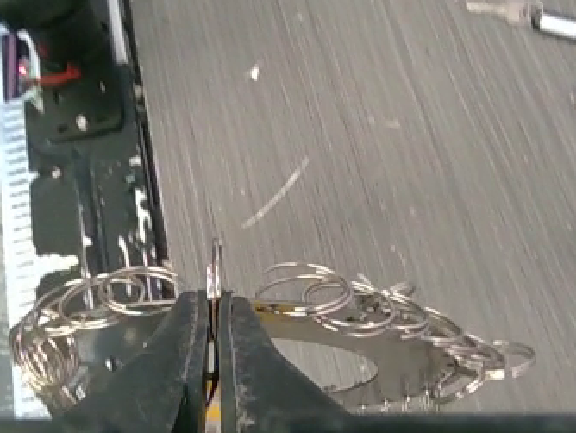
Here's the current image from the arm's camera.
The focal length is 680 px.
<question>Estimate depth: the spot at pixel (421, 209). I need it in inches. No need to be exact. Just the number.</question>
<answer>21</answer>
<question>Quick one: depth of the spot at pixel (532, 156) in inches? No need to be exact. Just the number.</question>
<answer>22</answer>
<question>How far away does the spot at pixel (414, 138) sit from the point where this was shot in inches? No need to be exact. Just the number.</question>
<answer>22</answer>
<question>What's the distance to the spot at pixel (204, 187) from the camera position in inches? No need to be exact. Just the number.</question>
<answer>22</answer>
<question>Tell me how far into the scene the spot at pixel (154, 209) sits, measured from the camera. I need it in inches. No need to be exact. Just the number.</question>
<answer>22</answer>
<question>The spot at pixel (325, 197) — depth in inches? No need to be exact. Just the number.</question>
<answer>22</answer>
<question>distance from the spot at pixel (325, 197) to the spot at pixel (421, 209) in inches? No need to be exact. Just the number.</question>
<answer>3</answer>
